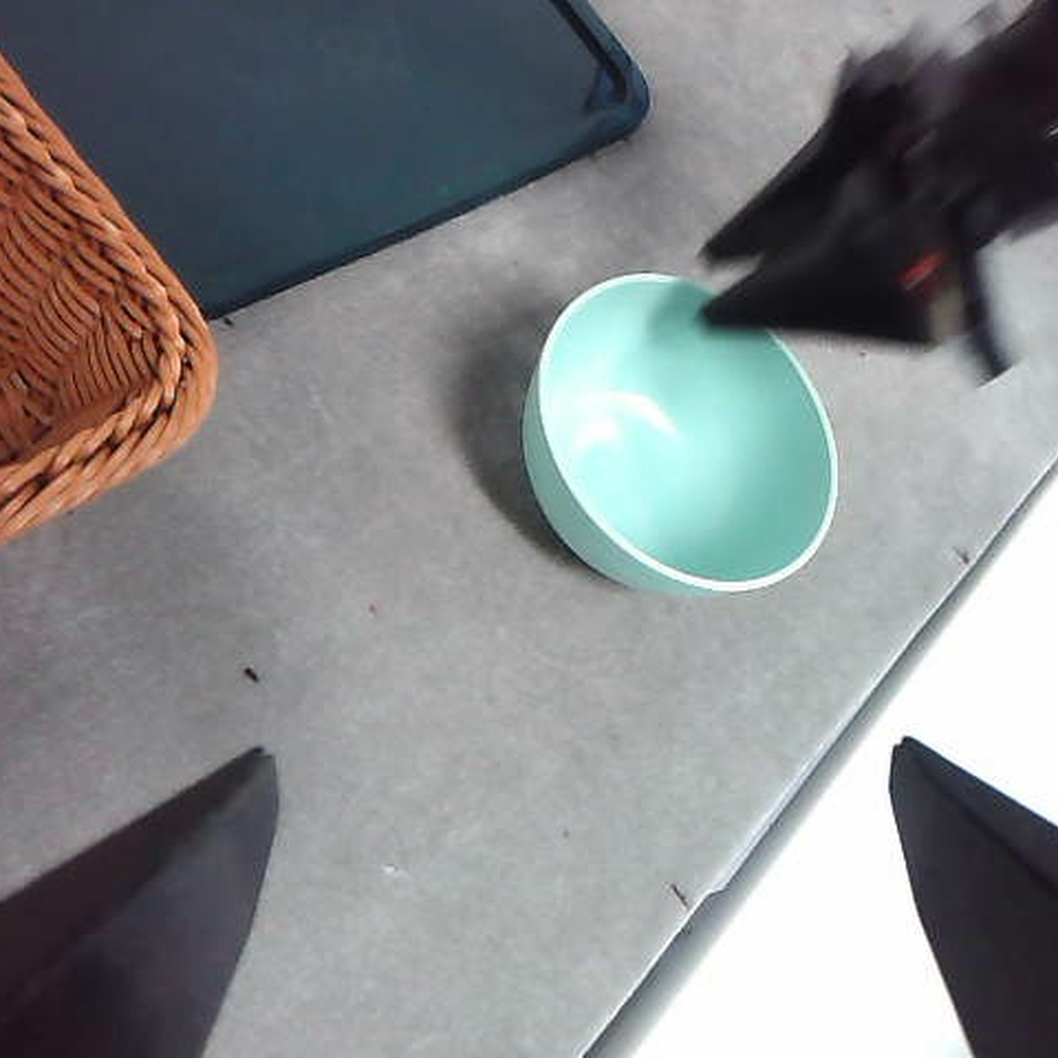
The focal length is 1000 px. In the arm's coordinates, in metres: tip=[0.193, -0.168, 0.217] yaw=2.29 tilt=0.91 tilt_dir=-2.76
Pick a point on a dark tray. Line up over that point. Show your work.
Dark tray: pixel (309, 113)
Where the gripper would land: (322, 937)
Gap right in the picture ≈ -0.043 m
Gap up in the picture ≈ 0.288 m
Picture right, in the arm's axes = (cos(yaw), sin(yaw)) = (cos(2.29), sin(2.29)) = (-0.659, 0.752)
Picture up, in the arm's axes = (-sin(yaw), cos(yaw)) = (-0.752, -0.659)
Move = gap right × picture right + gap up × picture up = -0.043 × (-0.659, 0.752) + 0.288 × (-0.752, -0.659) = (-0.188, -0.222) m
New position = tip + move = (0.193, -0.168) + (-0.188, -0.222) = (0.005, -0.390) m
Distance to move = √((-0.188)² + (-0.222)²) = 0.291 m
Lined up to begin with (within 0.02 m)? 0.291 ≥ 0.02, so no
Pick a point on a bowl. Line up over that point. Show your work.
Bowl: pixel (671, 497)
Where the gripper would land: (322, 937)
Gap right in the picture ≈ 0.114 m
Gap up in the picture ≈ 0.163 m
Picture right, in the arm's axes = (cos(yaw), sin(yaw)) = (cos(2.29), sin(2.29)) = (-0.659, 0.752)
Picture up, in the arm's axes = (-sin(yaw), cos(yaw)) = (-0.752, -0.659)
Move = gap right × picture right + gap up × picture up = 0.114 × (-0.659, 0.752) + 0.163 × (-0.752, -0.659) = (-0.198, -0.022) m
New position = tip + move = (0.193, -0.168) + (-0.198, -0.022) = (-0.005, -0.190) m
Distance to move = √((-0.198)² + (-0.022)²) = 0.199 m
Lined up to begin with (within 0.02 m)? 0.199 ≥ 0.02, so no
